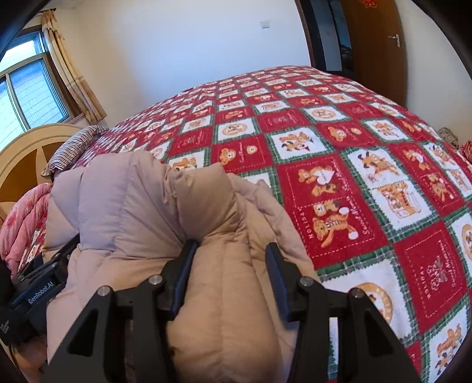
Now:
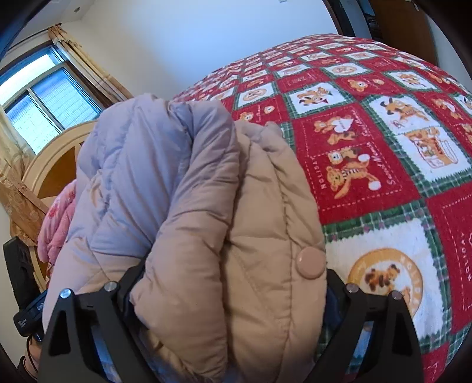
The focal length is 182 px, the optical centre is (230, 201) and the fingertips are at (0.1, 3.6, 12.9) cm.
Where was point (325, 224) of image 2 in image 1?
[316, 269]
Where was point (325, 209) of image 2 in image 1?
[314, 257]
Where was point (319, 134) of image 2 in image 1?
[303, 184]
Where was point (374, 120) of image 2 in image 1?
[352, 173]
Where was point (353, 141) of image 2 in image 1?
[335, 194]
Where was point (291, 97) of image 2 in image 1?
[273, 140]
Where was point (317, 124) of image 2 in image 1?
[301, 174]
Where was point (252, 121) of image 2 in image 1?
[235, 162]
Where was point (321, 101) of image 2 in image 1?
[303, 148]
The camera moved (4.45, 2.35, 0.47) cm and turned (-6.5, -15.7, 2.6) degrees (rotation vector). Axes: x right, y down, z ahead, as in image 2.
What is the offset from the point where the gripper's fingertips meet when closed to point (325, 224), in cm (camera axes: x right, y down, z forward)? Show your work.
In image 1: (316, 269)
Lens distortion: too large to triangulate
Depth: about 10.9 cm
Right of the camera: about 6.4 cm
Down from the camera: about 1.5 cm
From the fingertips = (right, down, depth) - fingertips = (6.4, 1.5, 10.9) - (0.1, 3.6, 12.9) = (6.3, -2.1, -2.0) cm
Between the fingers? no
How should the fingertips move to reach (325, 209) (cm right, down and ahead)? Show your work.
In image 1: (314, 257)
Lens distortion: large, but it has little effect on this depth
Without the rotation = (314, 257) rotated by (6.5, 15.7, -2.6) degrees = (384, 238)
Shift in x = 384 - 325 = 59 px
Pixels from centre = 384 - 230 = 154 px
Depth = (focal length * move right - pixels from centre * move ahead) / shift = (182 * 4.45 - 154 * 0.47) / 59 = (809.9 - 72.38) / 59 = 737.52 / 59 = 12.5 cm
Right of the camera: about 7.3 cm
Down from the camera: about 0.6 cm
From the fingertips = (right, down, depth) - fingertips = (7.3, 0.6, 12.5) - (0.1, 3.6, 12.9) = (7.2, -3.0, -0.4) cm
Between the fingers? no
